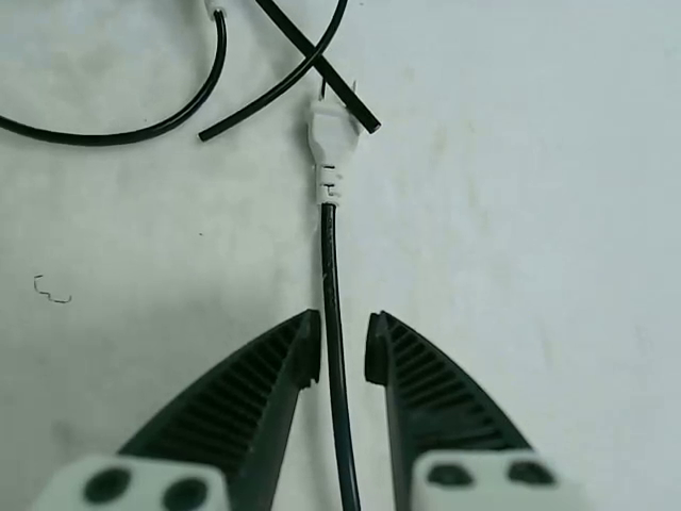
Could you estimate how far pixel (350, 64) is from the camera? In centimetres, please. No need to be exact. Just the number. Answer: 20
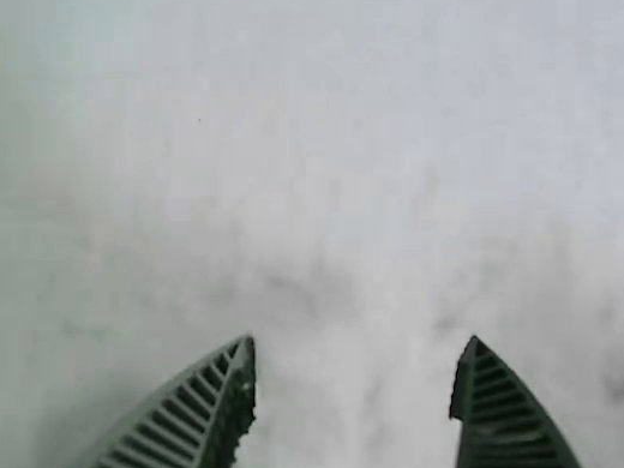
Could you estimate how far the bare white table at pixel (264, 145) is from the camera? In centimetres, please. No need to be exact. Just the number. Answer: 15
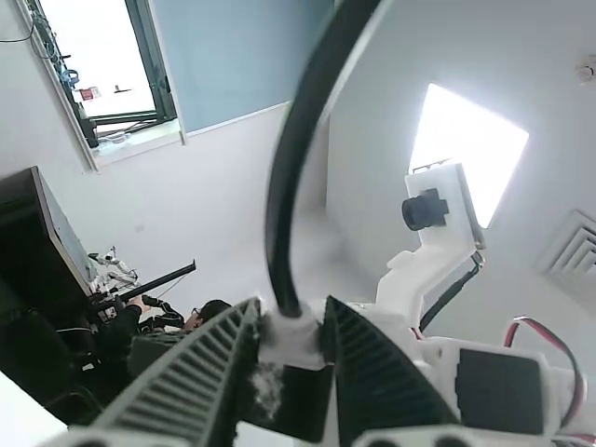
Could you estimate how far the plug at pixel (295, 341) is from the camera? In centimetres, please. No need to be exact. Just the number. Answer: 12
